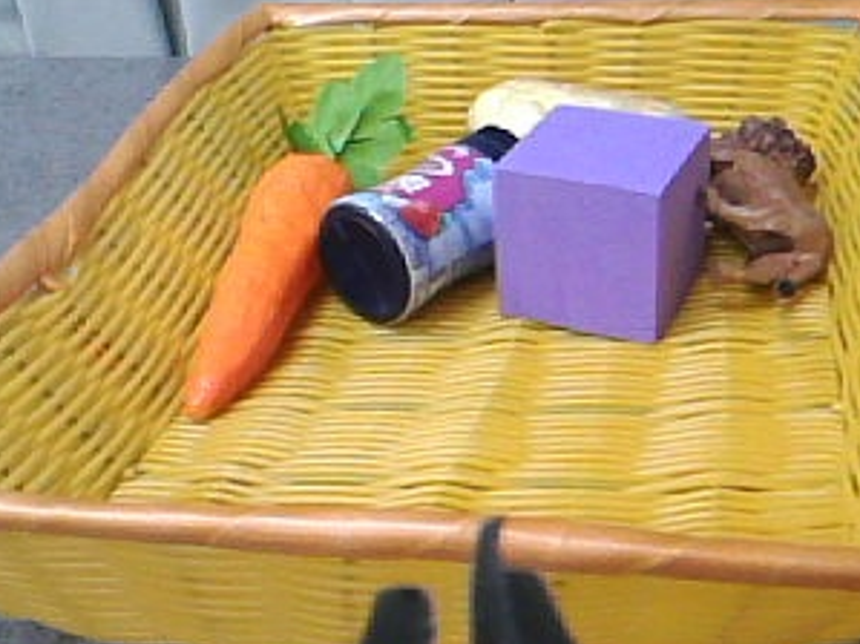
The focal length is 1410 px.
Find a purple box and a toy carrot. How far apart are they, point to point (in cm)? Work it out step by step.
Purple box: at (596, 217), depth ≈ 47.2 cm
Toy carrot: at (266, 263), depth ≈ 49.8 cm
Offset across the image ≈ 11.5 cm
Depth offset = 49.8 - 47.2 = 2.6 cm
Distance = √(offset across the image² + depth offset²) = √(11.5² + 2.6²) = 11.8 cm
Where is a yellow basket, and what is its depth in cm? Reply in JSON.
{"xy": [476, 406], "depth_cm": 45.9}
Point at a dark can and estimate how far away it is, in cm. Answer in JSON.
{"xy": [409, 231], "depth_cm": 49.2}
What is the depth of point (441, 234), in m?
0.500
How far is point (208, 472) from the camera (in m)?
0.435
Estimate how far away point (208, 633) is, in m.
0.341
